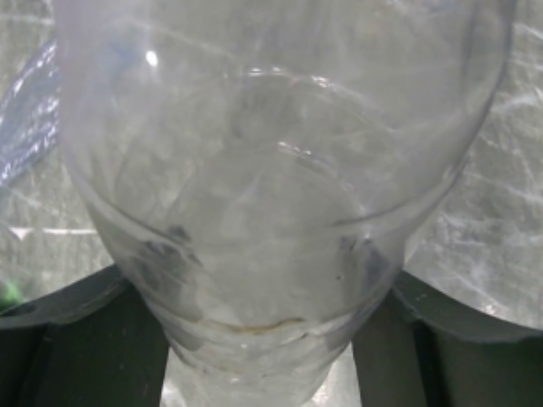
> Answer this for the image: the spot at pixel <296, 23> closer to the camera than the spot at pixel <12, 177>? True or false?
true
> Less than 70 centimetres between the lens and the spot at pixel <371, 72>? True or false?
true
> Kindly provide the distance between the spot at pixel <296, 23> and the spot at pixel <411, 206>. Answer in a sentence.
distance from the spot at pixel <296, 23> to the spot at pixel <411, 206> is roughly 16 centimetres
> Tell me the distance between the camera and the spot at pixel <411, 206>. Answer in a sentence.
The estimated depth of the spot at pixel <411, 206> from the camera is 27 centimetres.
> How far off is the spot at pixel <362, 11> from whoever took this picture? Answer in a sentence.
The spot at pixel <362, 11> has a depth from the camera of 30 centimetres.
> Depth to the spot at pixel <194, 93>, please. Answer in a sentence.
From the lens, the spot at pixel <194, 93> is about 32 centimetres away.
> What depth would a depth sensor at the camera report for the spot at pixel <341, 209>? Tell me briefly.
The depth at the spot at pixel <341, 209> is 28 centimetres.
